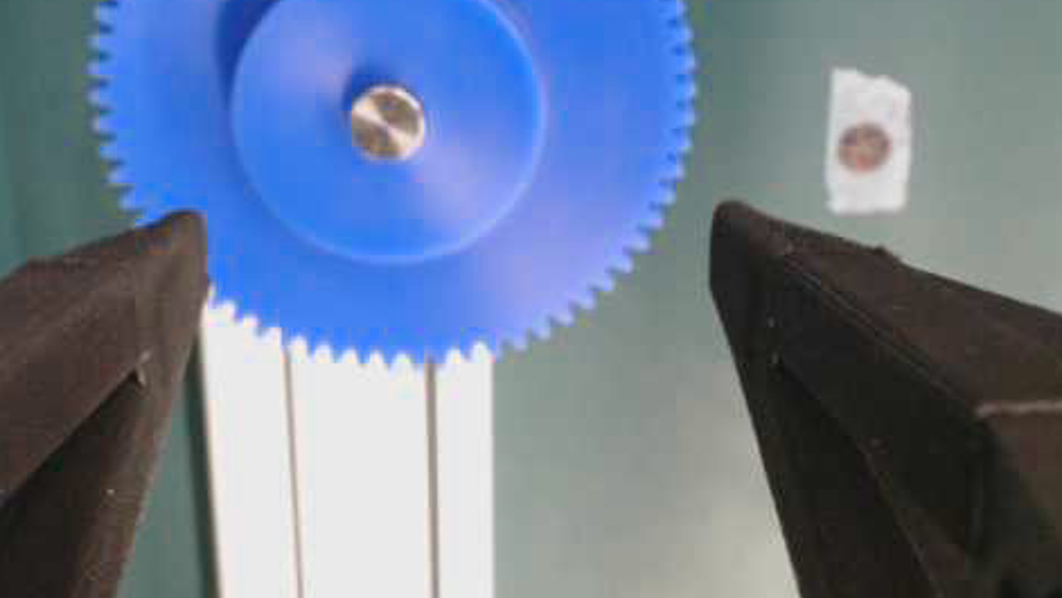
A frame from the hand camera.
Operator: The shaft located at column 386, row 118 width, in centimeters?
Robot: 1.1 cm.
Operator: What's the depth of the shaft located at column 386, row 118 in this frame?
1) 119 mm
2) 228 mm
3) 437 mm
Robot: 2
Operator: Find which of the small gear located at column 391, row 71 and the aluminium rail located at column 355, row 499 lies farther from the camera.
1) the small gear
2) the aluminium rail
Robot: 2
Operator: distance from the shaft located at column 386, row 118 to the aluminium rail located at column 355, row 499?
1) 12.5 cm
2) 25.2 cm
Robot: 1
